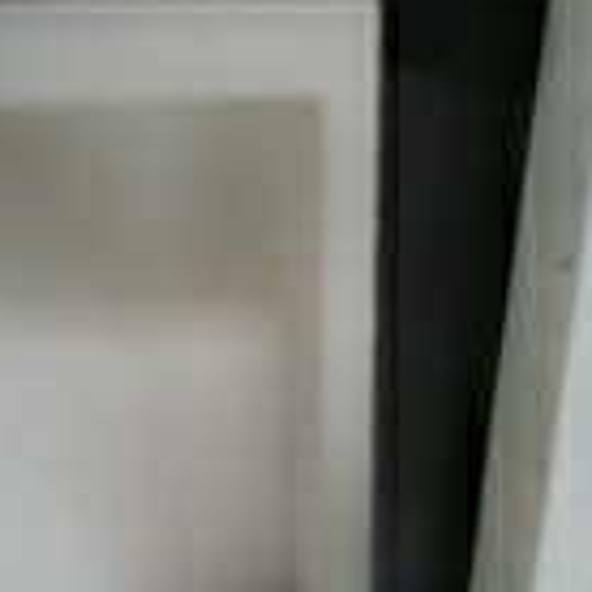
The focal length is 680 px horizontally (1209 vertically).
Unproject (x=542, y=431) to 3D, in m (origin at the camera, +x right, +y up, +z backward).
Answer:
(0.063, -0.019, -0.175)

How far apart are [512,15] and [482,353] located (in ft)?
0.172

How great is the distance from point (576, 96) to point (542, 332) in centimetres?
3.4

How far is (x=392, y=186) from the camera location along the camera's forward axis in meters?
0.183

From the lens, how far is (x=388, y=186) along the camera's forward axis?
7.20 inches

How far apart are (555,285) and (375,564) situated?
0.066 metres

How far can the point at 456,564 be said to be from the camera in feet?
0.662

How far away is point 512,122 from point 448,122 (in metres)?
0.018

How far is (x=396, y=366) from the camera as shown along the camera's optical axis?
190 millimetres

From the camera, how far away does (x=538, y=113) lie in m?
0.186

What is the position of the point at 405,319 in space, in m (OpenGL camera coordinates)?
(0.030, -0.004, -0.189)

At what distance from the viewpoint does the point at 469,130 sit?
185 mm

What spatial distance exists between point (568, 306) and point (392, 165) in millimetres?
48

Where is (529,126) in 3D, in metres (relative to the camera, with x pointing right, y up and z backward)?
(0.064, 0.026, -0.189)

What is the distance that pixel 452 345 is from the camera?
19.2 cm

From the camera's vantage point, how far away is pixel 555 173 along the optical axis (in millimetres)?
177

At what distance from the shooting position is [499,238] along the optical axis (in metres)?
0.191

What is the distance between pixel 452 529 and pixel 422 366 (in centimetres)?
3.0
